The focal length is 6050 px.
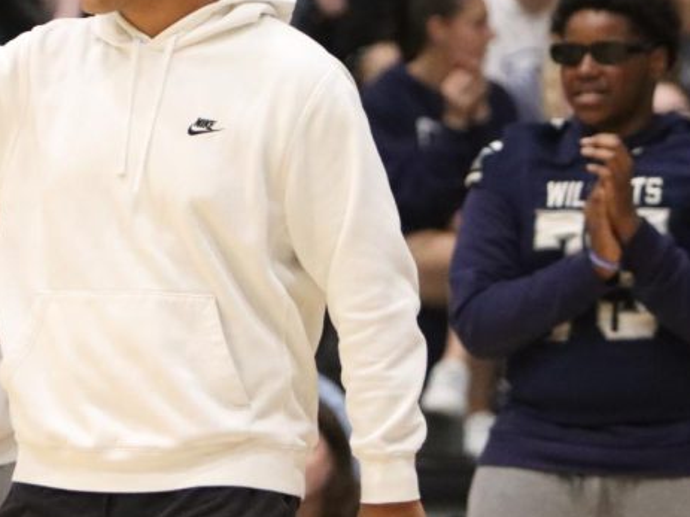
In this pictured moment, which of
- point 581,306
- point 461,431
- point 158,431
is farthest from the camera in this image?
point 461,431

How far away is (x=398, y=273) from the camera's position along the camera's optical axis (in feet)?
28.0

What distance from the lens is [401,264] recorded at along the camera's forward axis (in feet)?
28.1

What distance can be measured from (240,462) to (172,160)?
1.46ft

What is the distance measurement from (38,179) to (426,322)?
8863 mm

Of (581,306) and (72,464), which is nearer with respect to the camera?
(72,464)

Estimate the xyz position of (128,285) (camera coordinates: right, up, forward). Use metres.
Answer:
(-0.30, -0.04, 8.45)

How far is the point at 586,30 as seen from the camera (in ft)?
38.1

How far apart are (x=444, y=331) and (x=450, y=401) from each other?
1.98 ft

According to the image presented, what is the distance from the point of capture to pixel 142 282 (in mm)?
8435

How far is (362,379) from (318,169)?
0.30 m

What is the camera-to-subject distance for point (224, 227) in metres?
8.45

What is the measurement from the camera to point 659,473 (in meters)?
11.2

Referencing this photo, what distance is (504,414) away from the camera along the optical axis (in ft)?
38.2

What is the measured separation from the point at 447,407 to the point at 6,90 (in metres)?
8.15

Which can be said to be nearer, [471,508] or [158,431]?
[158,431]

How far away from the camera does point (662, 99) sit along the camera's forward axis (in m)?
16.8

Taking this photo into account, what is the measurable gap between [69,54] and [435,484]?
788cm

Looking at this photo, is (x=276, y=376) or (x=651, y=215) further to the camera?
(x=651, y=215)

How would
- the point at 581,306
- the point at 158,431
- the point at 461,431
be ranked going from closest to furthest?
the point at 158,431
the point at 581,306
the point at 461,431

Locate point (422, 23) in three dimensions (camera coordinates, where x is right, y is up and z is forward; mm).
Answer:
(229, 696, 17865)

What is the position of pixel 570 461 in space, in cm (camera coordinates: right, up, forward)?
(42, -38, 1128)

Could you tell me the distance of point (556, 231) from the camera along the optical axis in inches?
457
